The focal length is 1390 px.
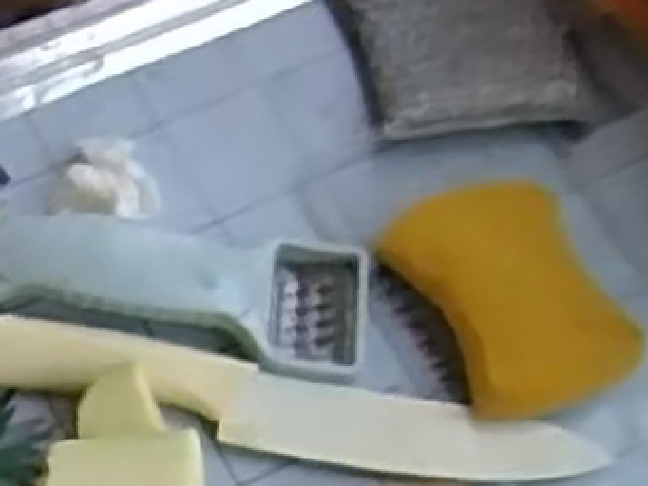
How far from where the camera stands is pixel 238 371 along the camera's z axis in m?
0.528

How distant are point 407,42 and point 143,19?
0.112 metres

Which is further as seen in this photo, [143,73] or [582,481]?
[143,73]

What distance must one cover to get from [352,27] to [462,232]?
120 millimetres

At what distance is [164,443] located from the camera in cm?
47.4

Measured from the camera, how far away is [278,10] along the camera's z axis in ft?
2.063

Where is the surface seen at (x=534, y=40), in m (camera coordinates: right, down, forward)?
(0.087, -0.085, 0.631)

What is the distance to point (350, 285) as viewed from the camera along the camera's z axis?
21.95 inches

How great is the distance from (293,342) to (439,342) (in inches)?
2.28

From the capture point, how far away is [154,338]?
522 mm

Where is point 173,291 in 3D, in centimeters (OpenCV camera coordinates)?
(-5.6, 1.8, 52.1)

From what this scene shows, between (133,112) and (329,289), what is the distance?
0.375 feet

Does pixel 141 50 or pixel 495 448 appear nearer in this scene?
pixel 495 448

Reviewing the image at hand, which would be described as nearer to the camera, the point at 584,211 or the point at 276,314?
the point at 276,314

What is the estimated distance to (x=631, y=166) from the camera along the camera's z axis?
0.626 metres

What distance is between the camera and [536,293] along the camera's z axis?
0.551 m

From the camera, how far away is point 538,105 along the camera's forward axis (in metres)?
0.606

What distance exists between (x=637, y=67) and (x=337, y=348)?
0.199m

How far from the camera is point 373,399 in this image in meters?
0.537

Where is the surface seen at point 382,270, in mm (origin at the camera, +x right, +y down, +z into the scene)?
(22, 11, 565)

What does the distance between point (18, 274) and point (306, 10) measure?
0.640 ft
